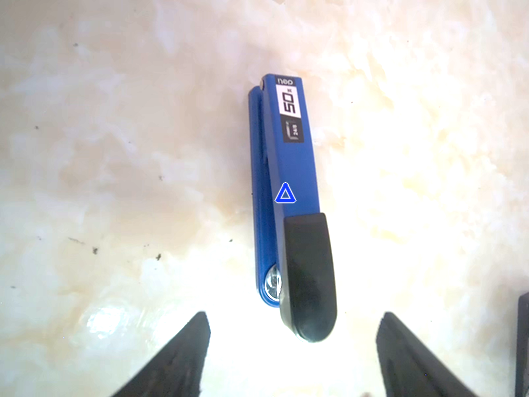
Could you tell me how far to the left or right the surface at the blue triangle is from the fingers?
0.3 cm to the left
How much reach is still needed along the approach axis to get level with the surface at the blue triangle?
About 5.1 cm
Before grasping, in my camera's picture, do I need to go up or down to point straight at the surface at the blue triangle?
Up
